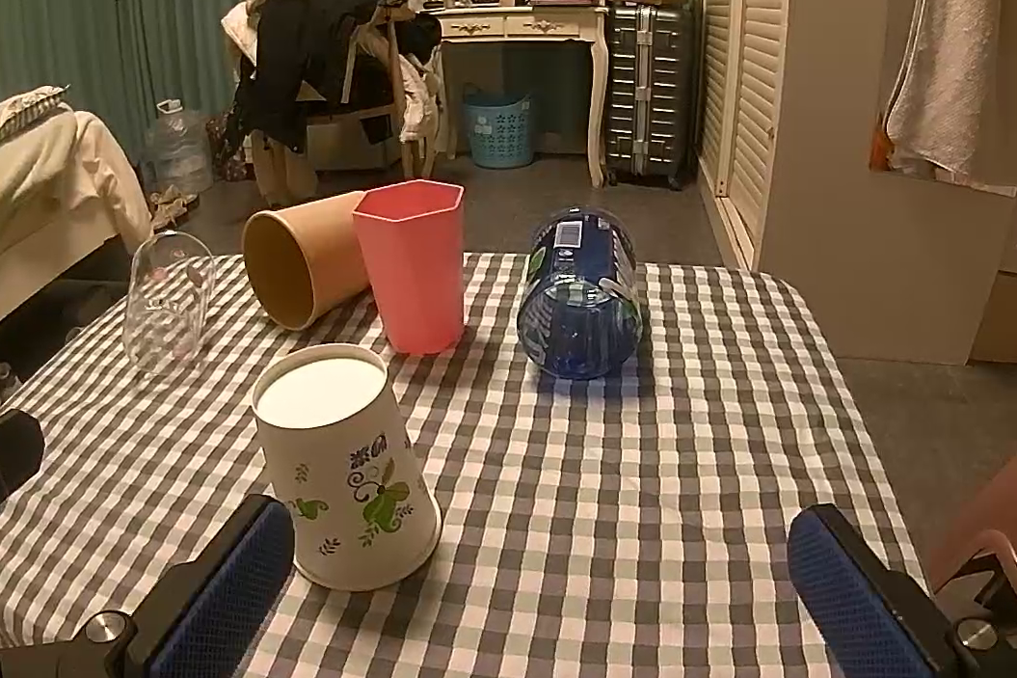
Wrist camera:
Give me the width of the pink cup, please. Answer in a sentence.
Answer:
A gripper closing on the pink cup needs an opening of about 58mm.
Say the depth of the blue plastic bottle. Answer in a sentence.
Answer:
The estimated depth of the blue plastic bottle from the camera is 308mm.
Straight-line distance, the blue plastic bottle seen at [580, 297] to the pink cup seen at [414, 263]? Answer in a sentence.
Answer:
distance from the blue plastic bottle to the pink cup is roughly 95mm
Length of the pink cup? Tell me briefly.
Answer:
The longest side of the pink cup is approximately 108mm.
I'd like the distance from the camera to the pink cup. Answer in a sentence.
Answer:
From the viewpoint of this photo, the pink cup is 326mm away.
